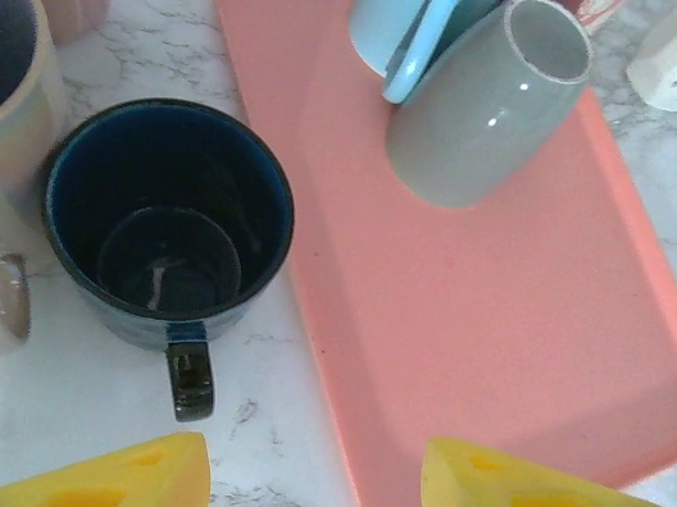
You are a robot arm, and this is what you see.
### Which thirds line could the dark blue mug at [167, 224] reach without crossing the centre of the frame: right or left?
Left.

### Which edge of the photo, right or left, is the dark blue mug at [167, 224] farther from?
Right.

